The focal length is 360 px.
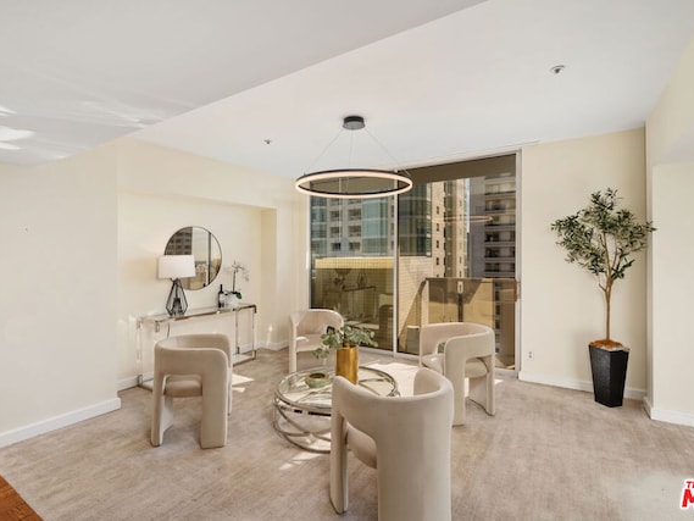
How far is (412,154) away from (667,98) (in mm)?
2566

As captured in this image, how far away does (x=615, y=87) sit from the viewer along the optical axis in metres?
2.90

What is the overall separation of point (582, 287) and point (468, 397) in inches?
71.5

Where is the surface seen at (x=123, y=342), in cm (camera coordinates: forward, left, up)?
(428, 263, -96)

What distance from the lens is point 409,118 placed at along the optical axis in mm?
3526

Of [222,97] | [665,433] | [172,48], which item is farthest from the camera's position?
[665,433]

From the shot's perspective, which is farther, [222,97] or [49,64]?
[222,97]

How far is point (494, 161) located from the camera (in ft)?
15.4

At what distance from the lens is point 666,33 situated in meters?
2.21

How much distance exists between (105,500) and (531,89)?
166 inches

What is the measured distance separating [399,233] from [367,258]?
67 centimetres

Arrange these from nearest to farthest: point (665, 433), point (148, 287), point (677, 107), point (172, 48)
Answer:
point (172, 48), point (677, 107), point (665, 433), point (148, 287)

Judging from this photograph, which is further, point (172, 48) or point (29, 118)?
point (29, 118)

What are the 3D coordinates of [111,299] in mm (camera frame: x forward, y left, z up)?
(3651, 2368, -391)

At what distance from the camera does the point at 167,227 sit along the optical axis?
4727 mm

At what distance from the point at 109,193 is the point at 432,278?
4059mm

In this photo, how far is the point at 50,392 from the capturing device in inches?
126

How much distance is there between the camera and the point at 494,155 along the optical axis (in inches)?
184

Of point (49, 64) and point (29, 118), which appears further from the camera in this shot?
point (29, 118)

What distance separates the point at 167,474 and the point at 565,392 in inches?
158

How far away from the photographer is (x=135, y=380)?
4.34m

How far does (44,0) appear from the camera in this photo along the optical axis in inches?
43.7

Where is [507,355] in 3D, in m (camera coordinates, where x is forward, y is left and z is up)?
(4.70, -2.10, -1.24)
